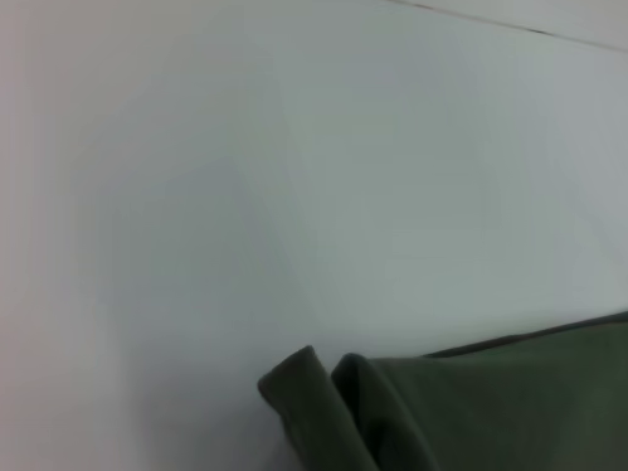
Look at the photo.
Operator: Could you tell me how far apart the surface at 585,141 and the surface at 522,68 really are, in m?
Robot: about 0.063 m
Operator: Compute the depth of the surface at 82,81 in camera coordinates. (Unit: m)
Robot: about 0.303 m
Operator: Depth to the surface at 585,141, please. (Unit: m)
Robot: about 0.496 m
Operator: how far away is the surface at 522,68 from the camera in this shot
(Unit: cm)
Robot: about 50.8 cm
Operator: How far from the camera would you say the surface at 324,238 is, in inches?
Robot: about 12.7 in
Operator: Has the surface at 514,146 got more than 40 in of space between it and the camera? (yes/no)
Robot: no
